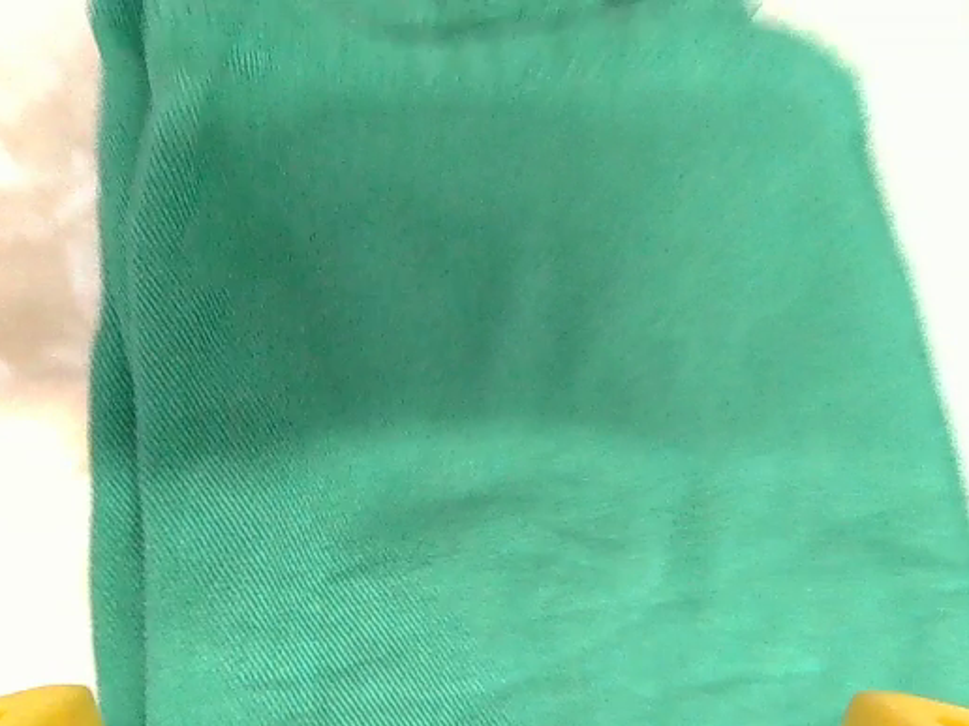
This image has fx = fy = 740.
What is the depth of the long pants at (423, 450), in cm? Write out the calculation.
Physical size ≈ 25.5 cm
Opposite edges: (94, 450), (954, 450)
Size in pixels = 954 - 94 = 860 px
Depth = focal length * physical size / size in pixels = 740 * 25.5 / 860 = 21.9 cm
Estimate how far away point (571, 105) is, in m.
0.218
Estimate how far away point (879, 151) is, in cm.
25.0
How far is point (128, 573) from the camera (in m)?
0.191
